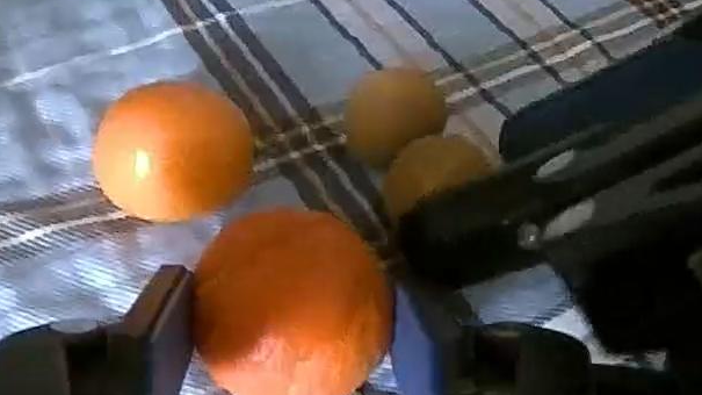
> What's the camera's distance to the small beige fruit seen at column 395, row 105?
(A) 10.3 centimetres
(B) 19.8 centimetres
B
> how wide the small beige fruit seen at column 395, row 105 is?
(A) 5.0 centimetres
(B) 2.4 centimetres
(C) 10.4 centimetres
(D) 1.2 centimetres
B
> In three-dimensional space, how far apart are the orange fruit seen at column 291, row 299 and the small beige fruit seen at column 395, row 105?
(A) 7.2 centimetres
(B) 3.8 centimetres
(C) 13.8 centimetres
A
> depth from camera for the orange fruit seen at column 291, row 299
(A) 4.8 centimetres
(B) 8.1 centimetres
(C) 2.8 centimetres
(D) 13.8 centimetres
D
